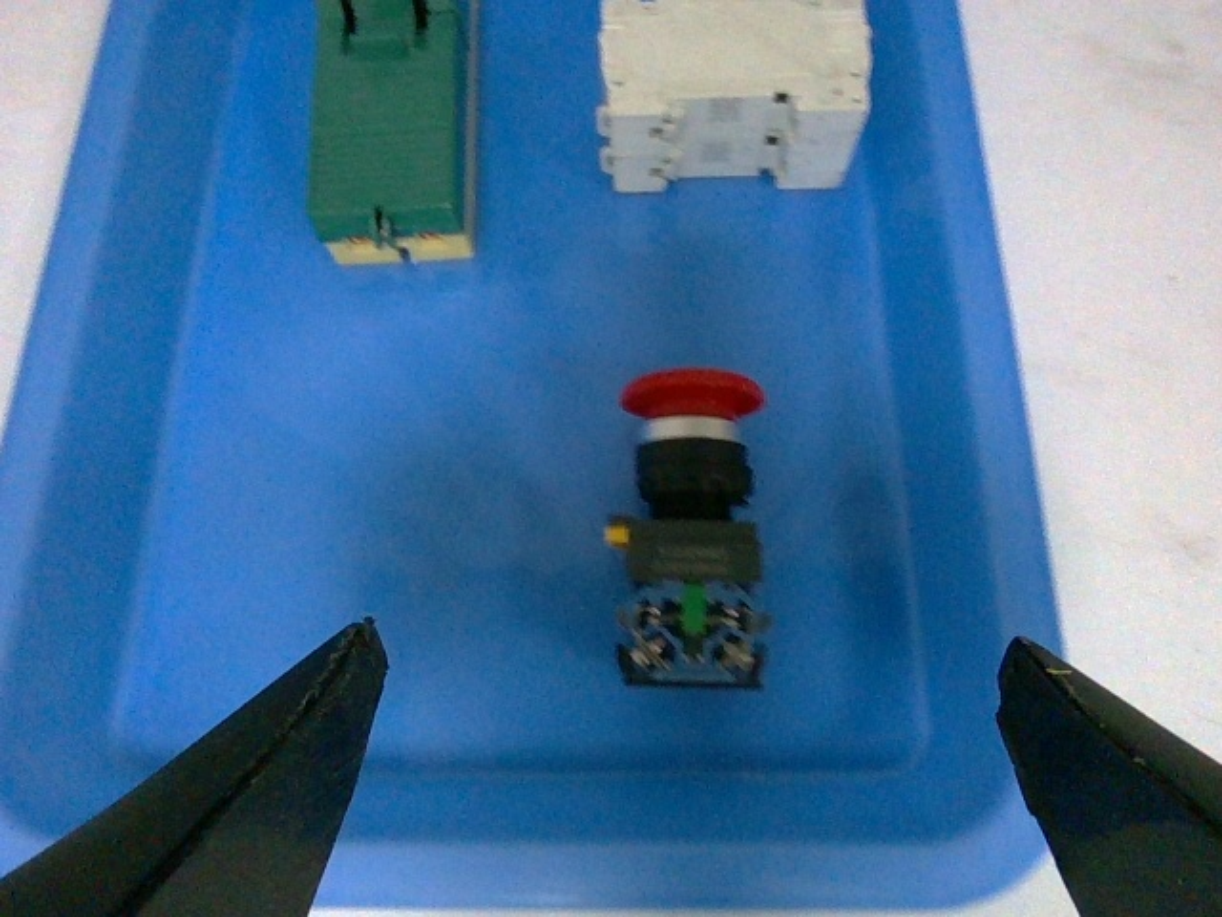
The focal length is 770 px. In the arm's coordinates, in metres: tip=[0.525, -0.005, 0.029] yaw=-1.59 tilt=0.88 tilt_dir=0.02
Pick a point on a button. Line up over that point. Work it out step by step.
Button: pixel (692, 526)
Where the gripper would land: (656, 679)
Gap right in the picture ≈ 0.008 m
Gap up in the picture ≈ 0.034 m
Picture right, in the arm's axes = (cos(yaw), sin(yaw)) = (cos(-1.59), sin(-1.59)) = (-0.019, -1.000)
Picture up, in the arm's axes = (-sin(yaw), cos(yaw)) = (1.000, -0.019)
Move = gap right · picture right + gap up · picture up = 0.008 · (-0.019, -1.000) + 0.034 · (1.000, -0.019) = (0.034, -0.009) m
New position = tip + move = (0.525, -0.005) + (0.034, -0.009) = (0.559, -0.014) m
Distance to move = √(0.034² + (-0.009)²) = 0.035 m
Lined up before the move (within 0.02 m)? 0.035 ≥ 0.02, so no
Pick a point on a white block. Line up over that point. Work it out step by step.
White block: pixel (736, 88)
Where the gripper would land: (656, 679)
Gap right in the picture ≈ 0.021 m
Gap up in the picture ≈ 0.152 m
Picture right, in the arm's axes = (cos(yaw), sin(yaw)) = (cos(-1.59), sin(-1.59)) = (-0.019, -1.000)
Picture up, in the arm's axes = (-sin(yaw), cos(yaw)) = (1.000, -0.019)
Move = gap right · picture right + gap up · picture up = 0.021 · (-0.019, -1.000) + 0.152 · (1.000, -0.019) = (0.152, -0.024) m
New position = tip + move = (0.525, -0.005) + (0.152, -0.024) = (0.677, -0.029) m
Distance to move = √(0.152² + (-0.024)²) = 0.154 m
Lined up before the move (within 0.02 m)? 0.154 ≥ 0.02, so no
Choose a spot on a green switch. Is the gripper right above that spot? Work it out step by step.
Green switch: pixel (398, 144)
Where the gripper would land: (656, 679)
Gap right in the picture ≈ -0.072 m
Gap up in the picture ≈ 0.144 m
Picture right, in the arm's axes = (cos(yaw), sin(yaw)) = (cos(-1.59), sin(-1.59)) = (-0.019, -1.000)
Picture up, in the arm's axes = (-sin(yaw), cos(yaw)) = (1.000, -0.019)
Move = gap right · picture right + gap up · picture up = -0.072 · (-0.019, -1.000) + 0.144 · (1.000, -0.019) = (0.145, 0.069) m
New position = tip + move = (0.525, -0.005) + (0.145, 0.069) = (0.670, 0.064) m
Distance to move = √(0.145² + 0.069²) = 0.161 m
Lined up (within 0.02 m)? 0.161 ≥ 0.02, so no
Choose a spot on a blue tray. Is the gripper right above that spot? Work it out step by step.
Blue tray: pixel (228, 572)
Where the gripper would land: (656, 679)
Gap right in the picture ≈ -0.118 m
Gap up in the picture ≈ 0.029 m
Picture right, in the arm's axes = (cos(yaw), sin(yaw)) = (cos(-1.59), sin(-1.59)) = (-0.019, -1.000)
Picture up, in the arm's axes = (-sin(yaw), cos(yaw)) = (1.000, -0.019)
Move = gap right · picture right + gap up · picture up = -0.118 · (-0.019, -1.000) + 0.029 · (1.000, -0.019) = (0.031, 0.117) m
New position = tip + move = (0.525, -0.005) + (0.031, 0.117) = (0.556, 0.112) m
Distance to move = √(0.031² + 0.117²) = 0.121 m
Lined up (within 0.02 m)? 0.121 ≥ 0.02, so no
